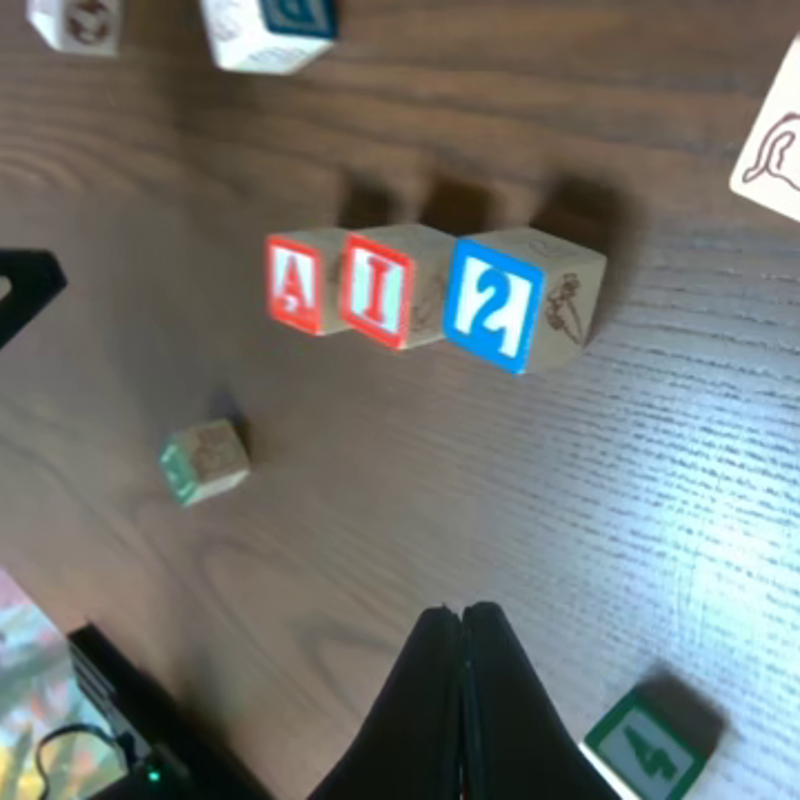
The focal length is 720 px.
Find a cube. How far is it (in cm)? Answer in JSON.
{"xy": [396, 256], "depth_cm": 20.8}
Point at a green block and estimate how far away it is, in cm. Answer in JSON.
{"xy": [658, 765], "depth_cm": 21.0}
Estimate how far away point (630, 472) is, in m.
0.210
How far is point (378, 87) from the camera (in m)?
0.238
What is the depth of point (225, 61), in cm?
24.4
